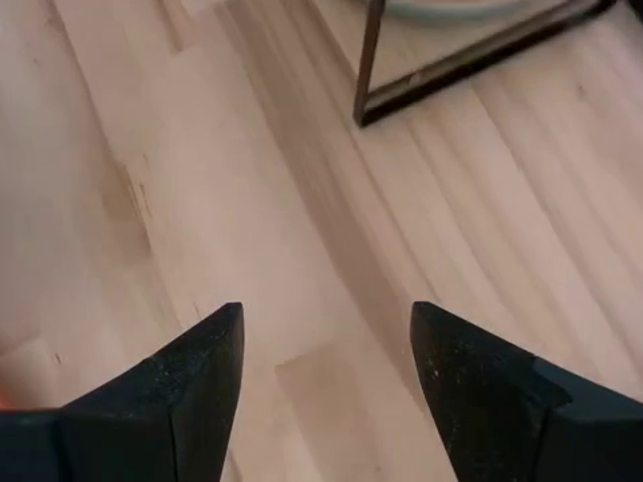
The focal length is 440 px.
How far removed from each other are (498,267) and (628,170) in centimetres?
11.2

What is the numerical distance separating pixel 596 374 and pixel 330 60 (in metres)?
0.28

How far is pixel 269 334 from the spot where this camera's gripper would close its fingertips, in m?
0.18

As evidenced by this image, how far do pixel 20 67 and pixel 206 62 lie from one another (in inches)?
5.85

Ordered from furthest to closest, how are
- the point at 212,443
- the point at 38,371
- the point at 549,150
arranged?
the point at 549,150
the point at 38,371
the point at 212,443

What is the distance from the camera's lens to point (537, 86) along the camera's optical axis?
1.045 ft

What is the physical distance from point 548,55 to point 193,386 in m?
0.35

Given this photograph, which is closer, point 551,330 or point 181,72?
point 551,330

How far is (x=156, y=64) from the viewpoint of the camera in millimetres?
323

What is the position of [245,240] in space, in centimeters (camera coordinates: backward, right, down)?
(-29.6, -5.2, 0.0)

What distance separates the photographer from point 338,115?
314 mm

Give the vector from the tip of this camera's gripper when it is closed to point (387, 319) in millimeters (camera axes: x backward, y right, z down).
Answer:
(-177, 39, 32)

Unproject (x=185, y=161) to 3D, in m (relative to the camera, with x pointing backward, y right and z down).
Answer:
(-0.308, -0.098, -0.057)

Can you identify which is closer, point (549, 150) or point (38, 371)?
point (38, 371)

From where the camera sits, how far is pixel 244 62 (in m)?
0.32

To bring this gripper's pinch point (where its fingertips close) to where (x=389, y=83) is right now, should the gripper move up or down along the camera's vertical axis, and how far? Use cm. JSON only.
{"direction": "up", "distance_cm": 11.6}

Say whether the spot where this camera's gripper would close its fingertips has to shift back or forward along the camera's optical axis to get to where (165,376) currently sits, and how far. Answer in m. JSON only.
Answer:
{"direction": "back", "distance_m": 0.044}

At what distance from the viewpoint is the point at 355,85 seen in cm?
32.0

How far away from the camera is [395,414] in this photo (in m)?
0.28

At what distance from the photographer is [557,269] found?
0.29 meters

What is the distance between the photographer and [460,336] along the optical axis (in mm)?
86

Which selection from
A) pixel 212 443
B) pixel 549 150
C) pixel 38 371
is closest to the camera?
pixel 212 443

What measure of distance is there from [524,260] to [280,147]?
0.595 feet

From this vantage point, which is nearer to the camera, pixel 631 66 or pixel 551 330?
pixel 551 330

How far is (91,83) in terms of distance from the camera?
0.32m

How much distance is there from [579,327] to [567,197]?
0.282 feet

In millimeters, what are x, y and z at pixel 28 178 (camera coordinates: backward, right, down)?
(-305, -216, -46)
